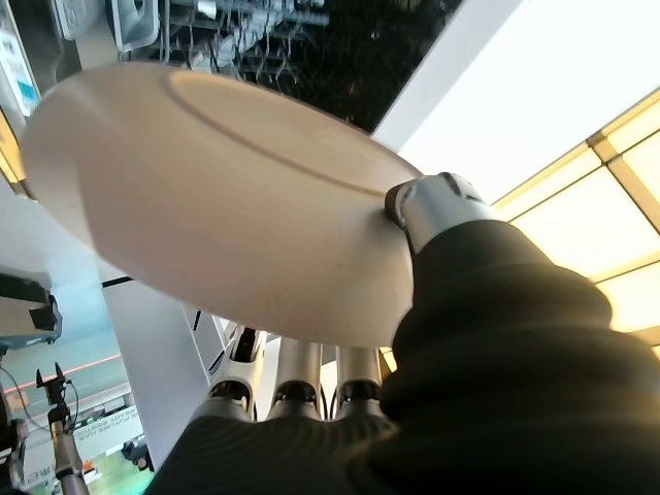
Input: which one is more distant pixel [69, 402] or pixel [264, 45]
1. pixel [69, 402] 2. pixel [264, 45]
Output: 1.
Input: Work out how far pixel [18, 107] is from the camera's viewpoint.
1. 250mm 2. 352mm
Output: 2.
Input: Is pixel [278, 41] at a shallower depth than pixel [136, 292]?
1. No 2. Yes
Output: 2.
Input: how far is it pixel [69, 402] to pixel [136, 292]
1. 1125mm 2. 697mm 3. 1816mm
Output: 2.
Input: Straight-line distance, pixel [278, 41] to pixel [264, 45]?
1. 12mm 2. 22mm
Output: 2.
